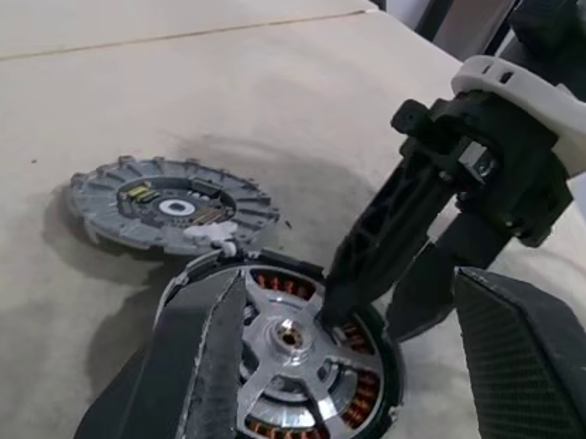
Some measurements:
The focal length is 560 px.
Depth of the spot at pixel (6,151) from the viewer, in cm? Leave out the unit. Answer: 24.4
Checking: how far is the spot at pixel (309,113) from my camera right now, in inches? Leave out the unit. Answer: 14.8
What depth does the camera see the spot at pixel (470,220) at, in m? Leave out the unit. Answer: 0.205
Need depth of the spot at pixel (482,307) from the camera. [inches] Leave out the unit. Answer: 3.6
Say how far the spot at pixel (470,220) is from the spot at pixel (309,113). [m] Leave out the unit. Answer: 0.194
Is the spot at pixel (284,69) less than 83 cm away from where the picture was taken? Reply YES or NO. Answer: YES
